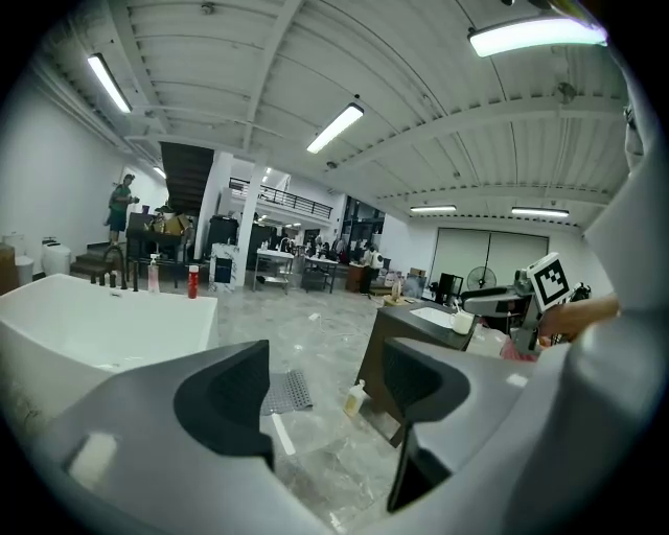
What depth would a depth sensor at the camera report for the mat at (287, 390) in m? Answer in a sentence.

The camera is 0.94 m from the mat at (287, 390).

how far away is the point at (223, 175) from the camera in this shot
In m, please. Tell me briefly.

3.30 m from the camera.

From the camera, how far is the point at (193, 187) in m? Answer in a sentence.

It's about 2.95 m away.

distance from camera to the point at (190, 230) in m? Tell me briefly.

Close to 2.66 m.

